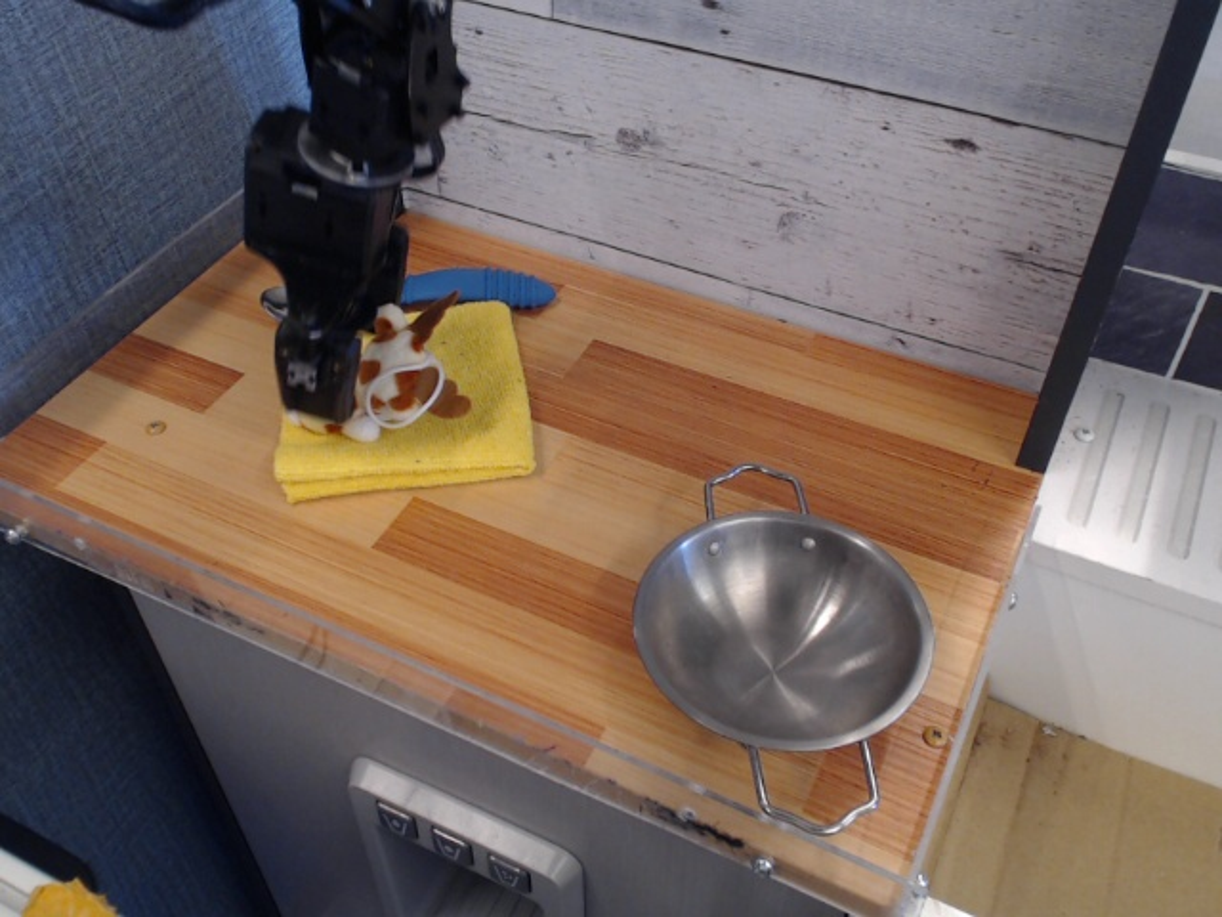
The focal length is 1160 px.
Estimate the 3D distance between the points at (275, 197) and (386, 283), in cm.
8.3
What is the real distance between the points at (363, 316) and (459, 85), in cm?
13.4
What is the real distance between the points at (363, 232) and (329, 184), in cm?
2.4
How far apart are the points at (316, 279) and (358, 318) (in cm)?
8.2
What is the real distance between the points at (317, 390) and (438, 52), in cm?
14.2
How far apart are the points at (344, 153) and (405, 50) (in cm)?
5.2
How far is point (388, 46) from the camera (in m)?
0.385
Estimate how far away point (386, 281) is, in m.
0.484
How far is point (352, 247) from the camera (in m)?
0.418
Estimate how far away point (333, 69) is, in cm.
37.2
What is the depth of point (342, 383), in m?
0.430
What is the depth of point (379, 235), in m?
0.426
